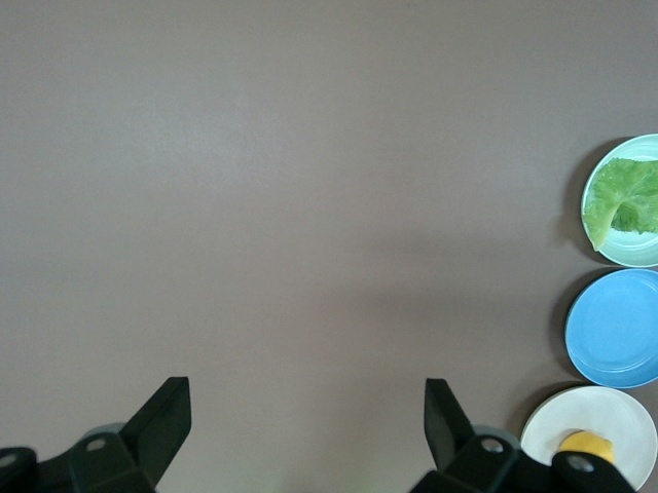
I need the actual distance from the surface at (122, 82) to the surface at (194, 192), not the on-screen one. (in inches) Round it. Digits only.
7
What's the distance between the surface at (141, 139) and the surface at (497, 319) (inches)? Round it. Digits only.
25
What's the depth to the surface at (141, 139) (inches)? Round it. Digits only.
23
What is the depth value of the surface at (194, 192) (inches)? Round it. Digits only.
24
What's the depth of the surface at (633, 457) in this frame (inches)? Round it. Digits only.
27
